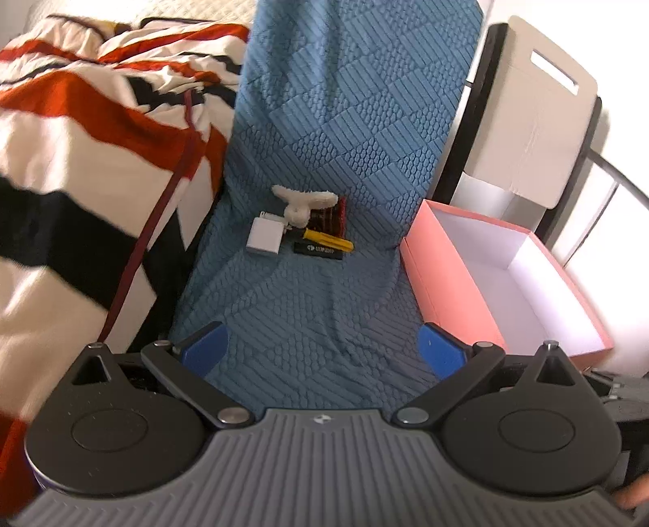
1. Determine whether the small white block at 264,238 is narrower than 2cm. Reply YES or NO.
NO
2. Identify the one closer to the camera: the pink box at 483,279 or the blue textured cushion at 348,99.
the blue textured cushion
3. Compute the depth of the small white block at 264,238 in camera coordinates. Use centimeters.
roughly 46.7cm
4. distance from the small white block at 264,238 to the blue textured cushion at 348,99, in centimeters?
roughly 25.5cm
